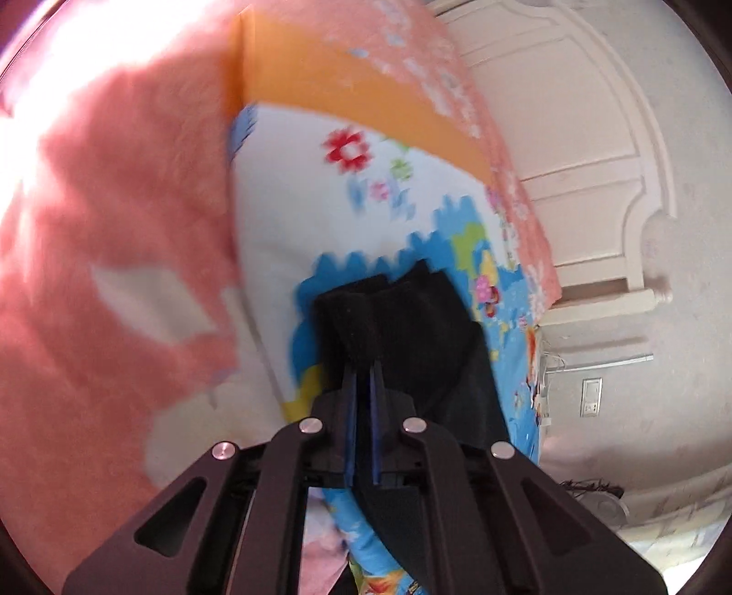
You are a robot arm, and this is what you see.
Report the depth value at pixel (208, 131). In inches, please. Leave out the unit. 4.6
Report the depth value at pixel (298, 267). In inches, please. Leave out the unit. 5.6
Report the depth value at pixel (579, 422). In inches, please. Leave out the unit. 34.2
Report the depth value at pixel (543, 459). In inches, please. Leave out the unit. 39.1
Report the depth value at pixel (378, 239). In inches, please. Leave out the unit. 7.6
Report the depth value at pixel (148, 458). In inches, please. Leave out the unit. 2.9
